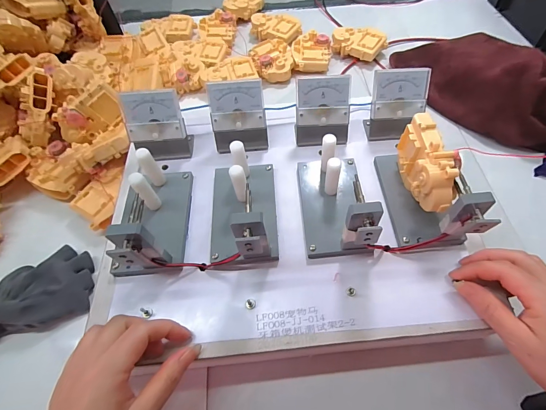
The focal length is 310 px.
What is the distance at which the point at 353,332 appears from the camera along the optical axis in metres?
0.281

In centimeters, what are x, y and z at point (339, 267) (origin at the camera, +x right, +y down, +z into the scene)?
(6.8, 6.3, 31.4)

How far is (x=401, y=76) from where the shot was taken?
35.5 centimetres

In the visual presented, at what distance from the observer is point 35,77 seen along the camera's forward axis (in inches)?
17.62

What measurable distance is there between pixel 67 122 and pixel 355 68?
0.470 metres

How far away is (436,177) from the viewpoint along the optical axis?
0.895 feet

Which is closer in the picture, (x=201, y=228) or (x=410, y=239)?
(x=410, y=239)

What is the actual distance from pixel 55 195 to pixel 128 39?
0.300 meters

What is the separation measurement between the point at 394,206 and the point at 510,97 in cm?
27.5

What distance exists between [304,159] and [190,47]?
0.356 meters

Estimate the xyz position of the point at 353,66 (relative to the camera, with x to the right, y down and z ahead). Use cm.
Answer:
(15.3, -25.9, 57.8)

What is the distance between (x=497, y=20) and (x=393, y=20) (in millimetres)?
221

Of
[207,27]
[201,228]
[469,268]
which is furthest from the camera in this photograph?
[207,27]

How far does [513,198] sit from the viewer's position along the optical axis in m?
0.421

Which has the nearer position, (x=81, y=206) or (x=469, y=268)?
(x=469, y=268)

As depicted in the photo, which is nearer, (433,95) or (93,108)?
(93,108)

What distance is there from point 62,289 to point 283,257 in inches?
10.06

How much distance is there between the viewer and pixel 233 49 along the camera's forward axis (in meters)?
0.632

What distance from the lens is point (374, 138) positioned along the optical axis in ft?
1.290

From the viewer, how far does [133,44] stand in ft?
1.860

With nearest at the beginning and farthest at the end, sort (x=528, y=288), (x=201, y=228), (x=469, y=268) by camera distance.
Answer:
1. (x=528, y=288)
2. (x=469, y=268)
3. (x=201, y=228)

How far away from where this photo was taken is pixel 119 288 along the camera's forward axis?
0.322 m

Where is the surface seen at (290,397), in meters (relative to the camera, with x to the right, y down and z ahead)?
(0.019, 0.202, 0.330)
